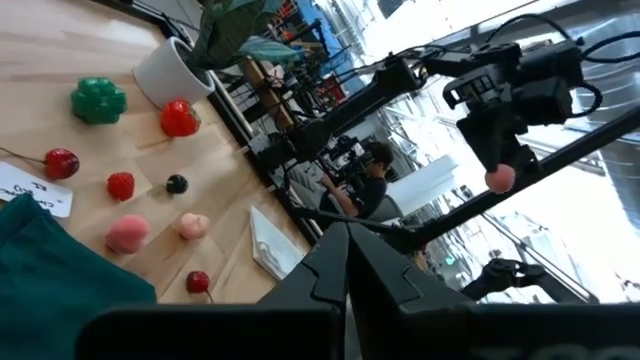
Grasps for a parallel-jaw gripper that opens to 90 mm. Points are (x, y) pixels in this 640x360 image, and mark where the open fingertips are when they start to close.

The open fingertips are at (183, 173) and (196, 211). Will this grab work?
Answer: No

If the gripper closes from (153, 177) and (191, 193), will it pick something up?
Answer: Yes

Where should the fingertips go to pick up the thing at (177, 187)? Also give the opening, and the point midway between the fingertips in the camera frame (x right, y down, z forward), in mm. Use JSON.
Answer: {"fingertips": [[162, 171], [185, 201]], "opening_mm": 46, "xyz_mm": [-184, 5, 402]}

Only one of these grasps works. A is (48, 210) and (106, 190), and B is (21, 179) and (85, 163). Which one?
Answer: B

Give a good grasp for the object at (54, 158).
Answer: [[53, 141], [53, 194]]

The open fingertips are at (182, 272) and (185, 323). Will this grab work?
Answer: No

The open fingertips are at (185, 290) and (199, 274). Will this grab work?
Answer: Yes

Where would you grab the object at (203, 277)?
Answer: [[193, 262], [197, 308]]

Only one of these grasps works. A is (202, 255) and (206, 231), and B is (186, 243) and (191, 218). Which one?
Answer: B

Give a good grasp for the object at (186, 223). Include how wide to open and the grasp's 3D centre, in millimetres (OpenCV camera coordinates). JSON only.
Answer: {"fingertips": [[171, 215], [205, 241]], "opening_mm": 55, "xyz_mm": [-156, 54, 379]}

